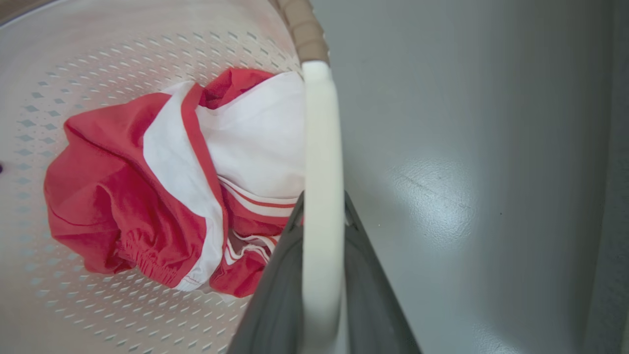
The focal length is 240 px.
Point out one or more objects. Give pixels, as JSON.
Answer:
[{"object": "basket wall", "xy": [122, 314]}]

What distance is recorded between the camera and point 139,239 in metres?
0.171

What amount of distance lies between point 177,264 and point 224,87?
0.140 m

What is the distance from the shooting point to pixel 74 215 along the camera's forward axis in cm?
17.0

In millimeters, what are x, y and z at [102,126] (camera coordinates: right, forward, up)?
(-163, 178, 37)

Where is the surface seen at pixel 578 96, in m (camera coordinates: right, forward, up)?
(0.200, 0.173, 0.059)

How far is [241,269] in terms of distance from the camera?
0.179 metres

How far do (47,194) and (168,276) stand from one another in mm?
111

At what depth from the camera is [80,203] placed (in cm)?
16.9

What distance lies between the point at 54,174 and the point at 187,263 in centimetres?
12.5

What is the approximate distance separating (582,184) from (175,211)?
0.980 feet

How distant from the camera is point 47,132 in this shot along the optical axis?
0.594 ft

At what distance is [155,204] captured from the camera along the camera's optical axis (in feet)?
0.599

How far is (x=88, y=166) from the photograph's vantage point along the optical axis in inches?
6.98

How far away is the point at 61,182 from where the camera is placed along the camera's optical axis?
17.4 cm
